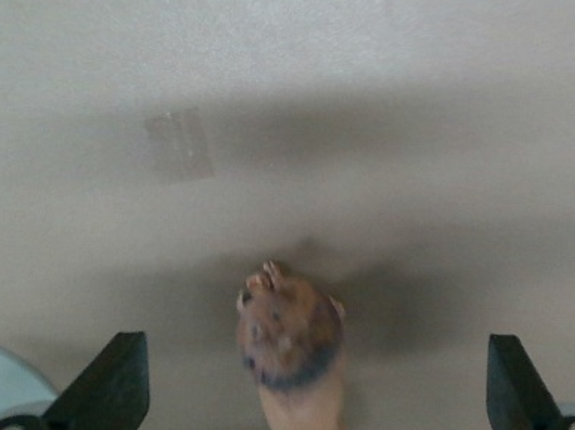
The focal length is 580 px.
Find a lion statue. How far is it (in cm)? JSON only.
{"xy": [295, 354], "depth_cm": 20.3}
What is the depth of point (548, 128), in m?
0.24
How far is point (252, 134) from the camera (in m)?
0.23
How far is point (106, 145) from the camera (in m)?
0.23
